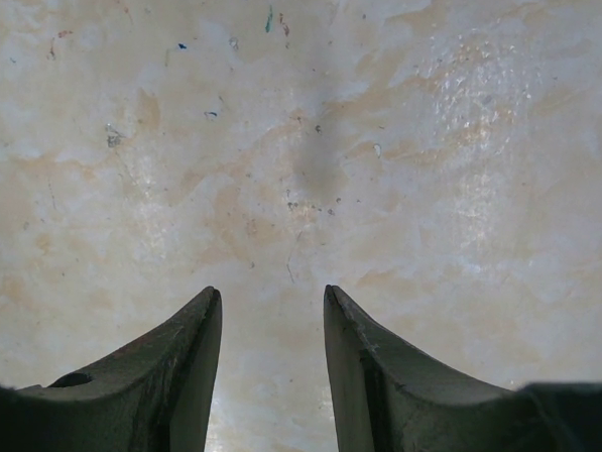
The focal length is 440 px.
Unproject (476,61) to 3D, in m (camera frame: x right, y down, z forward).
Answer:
(0.076, -0.072, 0.193)

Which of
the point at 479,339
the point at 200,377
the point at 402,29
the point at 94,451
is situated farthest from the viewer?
the point at 479,339

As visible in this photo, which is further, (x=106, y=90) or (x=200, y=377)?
(x=106, y=90)

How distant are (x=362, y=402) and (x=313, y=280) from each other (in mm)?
164

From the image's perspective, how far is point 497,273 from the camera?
22.6 centimetres

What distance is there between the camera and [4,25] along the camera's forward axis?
0.709 ft

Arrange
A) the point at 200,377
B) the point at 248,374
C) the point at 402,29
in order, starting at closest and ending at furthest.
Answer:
1. the point at 200,377
2. the point at 402,29
3. the point at 248,374

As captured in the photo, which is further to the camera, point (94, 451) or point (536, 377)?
point (536, 377)

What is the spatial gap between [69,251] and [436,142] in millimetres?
219

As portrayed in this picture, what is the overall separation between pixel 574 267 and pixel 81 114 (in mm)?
265

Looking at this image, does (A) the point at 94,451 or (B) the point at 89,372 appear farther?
(B) the point at 89,372

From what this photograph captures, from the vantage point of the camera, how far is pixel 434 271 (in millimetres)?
231

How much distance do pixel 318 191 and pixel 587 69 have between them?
0.13 meters

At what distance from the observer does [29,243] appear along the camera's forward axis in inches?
10.36

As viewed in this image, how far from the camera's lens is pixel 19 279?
0.901 ft

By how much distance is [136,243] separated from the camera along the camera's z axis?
25.2 cm

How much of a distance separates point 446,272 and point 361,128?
88 millimetres

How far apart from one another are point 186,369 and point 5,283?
257 millimetres

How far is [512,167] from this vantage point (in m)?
0.21

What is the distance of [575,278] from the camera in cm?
22.2

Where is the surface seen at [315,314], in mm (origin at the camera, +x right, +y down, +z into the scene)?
(8, 51, 251)

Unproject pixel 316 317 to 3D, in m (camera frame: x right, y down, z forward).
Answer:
(0.008, 0.053, 0.252)

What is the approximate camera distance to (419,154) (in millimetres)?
211
